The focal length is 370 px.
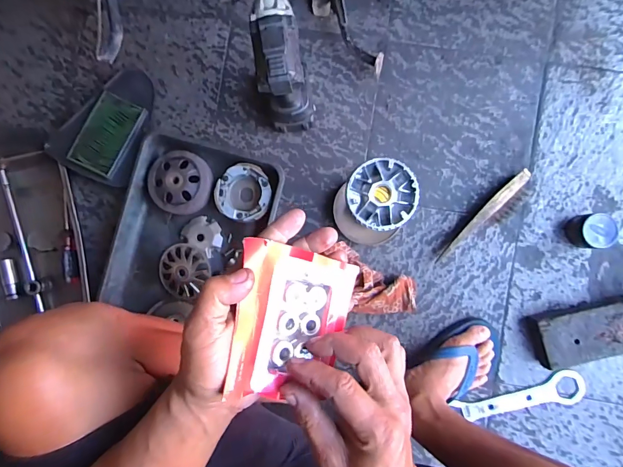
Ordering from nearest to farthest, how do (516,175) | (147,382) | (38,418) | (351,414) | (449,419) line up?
1. (351,414)
2. (38,418)
3. (147,382)
4. (449,419)
5. (516,175)

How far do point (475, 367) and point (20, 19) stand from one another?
1089 mm

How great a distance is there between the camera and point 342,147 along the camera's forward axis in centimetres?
69.1

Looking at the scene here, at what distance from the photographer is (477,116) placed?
0.68 metres

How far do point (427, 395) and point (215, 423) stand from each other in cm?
39.9

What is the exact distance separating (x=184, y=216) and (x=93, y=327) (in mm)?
377

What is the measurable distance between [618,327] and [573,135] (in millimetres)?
346

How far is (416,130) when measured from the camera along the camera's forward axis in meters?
0.68

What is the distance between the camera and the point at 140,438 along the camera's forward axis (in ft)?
0.91

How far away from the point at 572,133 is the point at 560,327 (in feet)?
1.15

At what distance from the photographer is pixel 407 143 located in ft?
2.25

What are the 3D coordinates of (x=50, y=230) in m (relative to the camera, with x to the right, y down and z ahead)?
(-0.505, -0.006, 0.708)

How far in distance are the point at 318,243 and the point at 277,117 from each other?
399mm

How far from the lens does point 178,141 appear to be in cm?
68.1

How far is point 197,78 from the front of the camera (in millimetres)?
706

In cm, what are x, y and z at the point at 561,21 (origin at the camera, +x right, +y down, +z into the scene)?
(45.9, -38.9, 67.1)

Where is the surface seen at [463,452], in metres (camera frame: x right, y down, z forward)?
(0.204, 0.293, 0.490)

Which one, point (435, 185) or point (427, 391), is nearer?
point (427, 391)

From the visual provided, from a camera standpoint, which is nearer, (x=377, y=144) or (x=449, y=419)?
(x=449, y=419)

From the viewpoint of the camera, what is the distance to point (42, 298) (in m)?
0.70

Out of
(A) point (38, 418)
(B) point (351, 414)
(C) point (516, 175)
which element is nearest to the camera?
(B) point (351, 414)

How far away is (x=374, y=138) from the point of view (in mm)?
690

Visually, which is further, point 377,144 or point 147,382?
point 377,144
